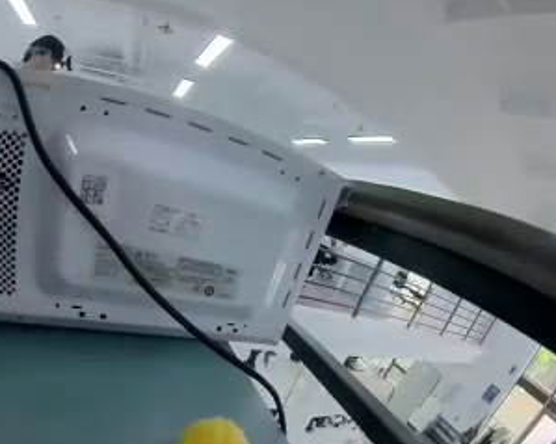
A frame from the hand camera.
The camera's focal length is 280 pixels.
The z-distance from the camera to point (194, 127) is 256 mm.
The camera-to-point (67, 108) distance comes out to 201 mm.
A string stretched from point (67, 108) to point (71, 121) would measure 12 mm.
